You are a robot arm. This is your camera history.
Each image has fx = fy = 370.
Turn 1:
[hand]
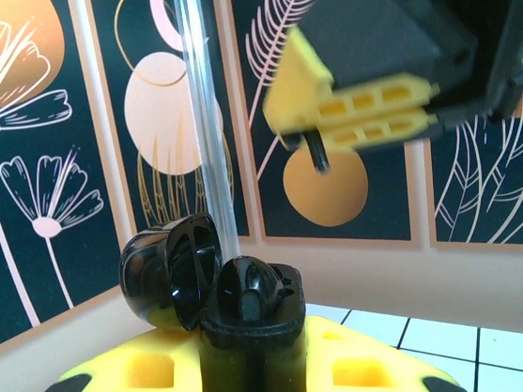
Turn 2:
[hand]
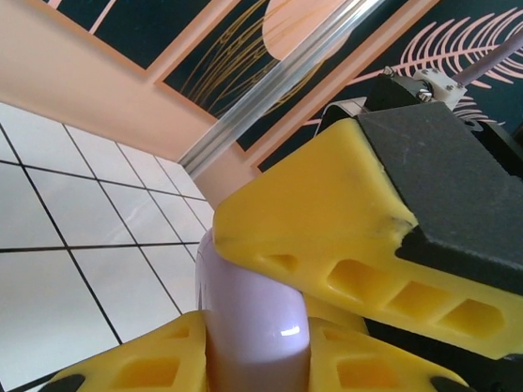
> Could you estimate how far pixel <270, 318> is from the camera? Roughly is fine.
3 inches
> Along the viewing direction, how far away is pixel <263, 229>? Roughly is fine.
3 inches
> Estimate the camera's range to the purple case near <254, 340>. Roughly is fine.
3 inches
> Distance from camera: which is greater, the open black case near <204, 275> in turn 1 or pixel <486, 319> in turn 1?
Pixel <486, 319> in turn 1
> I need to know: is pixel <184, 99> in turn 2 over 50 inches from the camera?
Nope
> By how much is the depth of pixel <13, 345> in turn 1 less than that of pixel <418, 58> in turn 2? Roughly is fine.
8 inches
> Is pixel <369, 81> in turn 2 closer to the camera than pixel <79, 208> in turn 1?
Nope
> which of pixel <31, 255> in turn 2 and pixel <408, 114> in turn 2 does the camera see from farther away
Pixel <31, 255> in turn 2
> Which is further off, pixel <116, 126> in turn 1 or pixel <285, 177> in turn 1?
Pixel <285, 177> in turn 1
